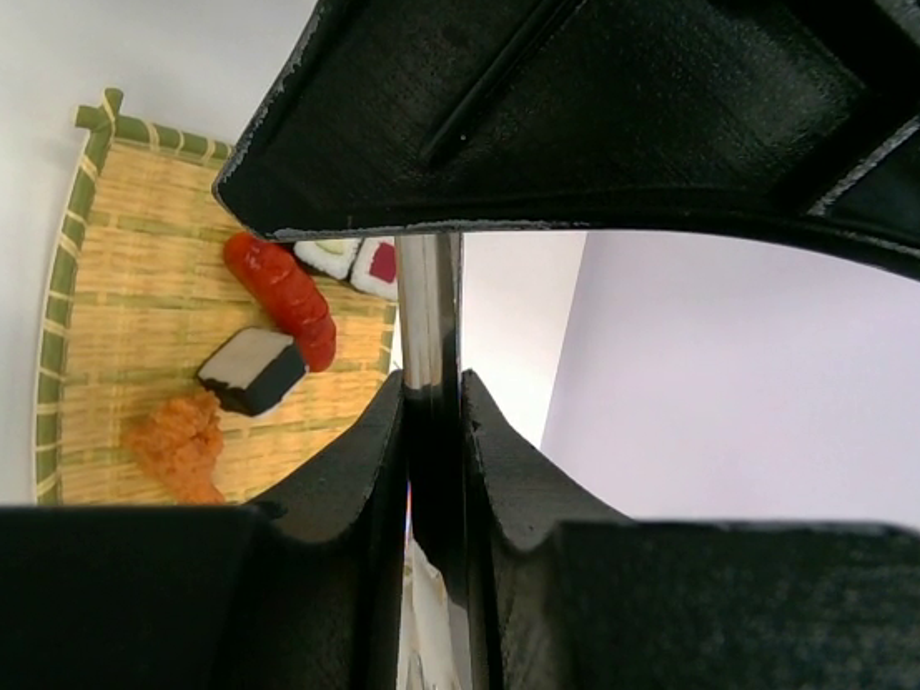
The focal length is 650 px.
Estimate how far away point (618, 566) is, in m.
0.033
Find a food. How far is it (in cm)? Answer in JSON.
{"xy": [177, 446], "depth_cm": 27.8}
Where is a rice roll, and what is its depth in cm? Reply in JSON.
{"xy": [333, 258], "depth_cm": 35.5}
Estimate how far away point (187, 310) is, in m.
0.315
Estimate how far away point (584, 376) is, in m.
0.640
